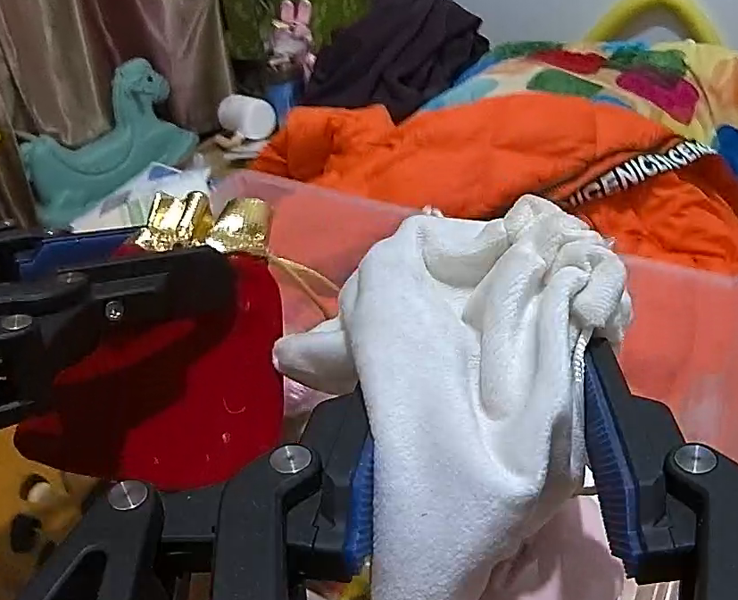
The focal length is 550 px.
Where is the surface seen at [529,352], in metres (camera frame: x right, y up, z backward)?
(0.030, -0.010, -0.102)

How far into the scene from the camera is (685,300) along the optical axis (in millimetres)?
190

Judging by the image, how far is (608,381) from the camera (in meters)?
0.095

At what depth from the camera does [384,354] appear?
104mm

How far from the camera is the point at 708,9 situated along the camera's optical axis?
1207 mm

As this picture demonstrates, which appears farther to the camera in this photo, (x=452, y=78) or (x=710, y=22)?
(x=710, y=22)

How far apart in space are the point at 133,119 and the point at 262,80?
486 millimetres

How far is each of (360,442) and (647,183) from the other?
0.318 metres

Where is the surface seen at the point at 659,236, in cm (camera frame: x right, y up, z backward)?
(19.0, 3.9, -32.7)

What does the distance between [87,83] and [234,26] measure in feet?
1.846

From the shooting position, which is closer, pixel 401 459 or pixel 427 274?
pixel 401 459

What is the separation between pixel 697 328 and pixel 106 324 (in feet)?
0.683

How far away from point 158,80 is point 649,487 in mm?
1978

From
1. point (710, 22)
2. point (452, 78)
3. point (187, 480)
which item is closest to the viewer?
point (187, 480)

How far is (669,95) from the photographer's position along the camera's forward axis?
726 millimetres

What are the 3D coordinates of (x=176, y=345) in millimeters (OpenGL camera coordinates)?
(-55, -14, -149)

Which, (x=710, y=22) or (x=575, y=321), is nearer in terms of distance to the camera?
(x=575, y=321)

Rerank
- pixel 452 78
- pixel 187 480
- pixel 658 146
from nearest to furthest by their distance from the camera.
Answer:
pixel 187 480 < pixel 658 146 < pixel 452 78

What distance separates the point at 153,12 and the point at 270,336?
6.196 ft

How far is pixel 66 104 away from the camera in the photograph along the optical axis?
5.289 feet

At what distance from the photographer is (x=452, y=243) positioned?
126 mm

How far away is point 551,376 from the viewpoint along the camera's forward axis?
96 mm

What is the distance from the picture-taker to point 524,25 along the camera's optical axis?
5.254 feet
